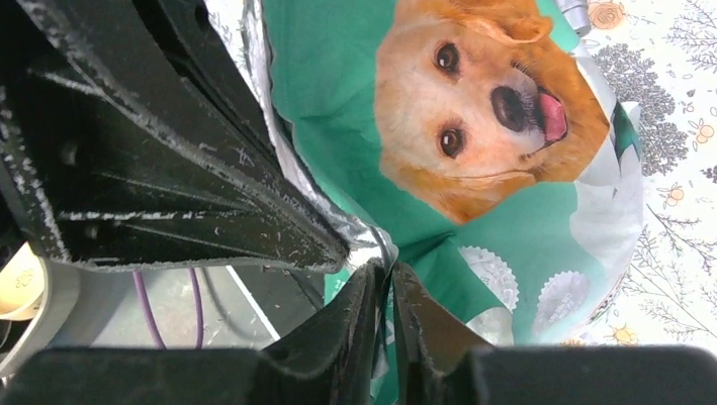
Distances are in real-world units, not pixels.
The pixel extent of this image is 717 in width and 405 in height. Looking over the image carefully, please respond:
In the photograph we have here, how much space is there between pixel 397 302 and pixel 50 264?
675 millimetres

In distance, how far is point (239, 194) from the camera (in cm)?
12.2

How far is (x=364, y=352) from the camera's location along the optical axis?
10.8 cm

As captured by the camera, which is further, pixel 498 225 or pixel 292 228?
pixel 498 225

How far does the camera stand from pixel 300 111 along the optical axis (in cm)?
16.1

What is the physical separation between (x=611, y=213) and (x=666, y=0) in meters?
0.302

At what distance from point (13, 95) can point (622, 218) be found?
245 millimetres

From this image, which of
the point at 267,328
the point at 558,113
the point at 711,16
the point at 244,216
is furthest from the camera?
the point at 267,328

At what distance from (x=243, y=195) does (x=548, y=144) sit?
0.459ft

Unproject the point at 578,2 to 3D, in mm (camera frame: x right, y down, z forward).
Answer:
(205, -187, 398)

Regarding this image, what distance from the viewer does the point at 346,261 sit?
14.5 cm

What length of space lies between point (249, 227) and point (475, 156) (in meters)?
0.102

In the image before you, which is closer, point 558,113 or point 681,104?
point 558,113

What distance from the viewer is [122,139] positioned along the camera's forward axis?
11.2cm

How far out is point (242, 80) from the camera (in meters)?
0.125

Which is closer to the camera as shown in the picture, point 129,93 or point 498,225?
point 129,93

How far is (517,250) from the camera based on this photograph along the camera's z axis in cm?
20.4

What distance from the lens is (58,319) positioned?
652 mm

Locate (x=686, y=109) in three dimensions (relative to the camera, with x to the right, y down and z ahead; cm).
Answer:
(29.3, -8.3, 37.2)

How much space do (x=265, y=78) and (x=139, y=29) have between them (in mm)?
48

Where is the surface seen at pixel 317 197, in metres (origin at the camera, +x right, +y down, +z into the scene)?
(-0.012, -0.001, 0.135)

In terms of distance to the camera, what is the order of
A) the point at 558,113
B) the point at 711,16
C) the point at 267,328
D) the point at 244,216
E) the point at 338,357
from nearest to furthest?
the point at 338,357 < the point at 244,216 < the point at 558,113 < the point at 711,16 < the point at 267,328

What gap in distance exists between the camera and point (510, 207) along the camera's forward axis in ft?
0.644
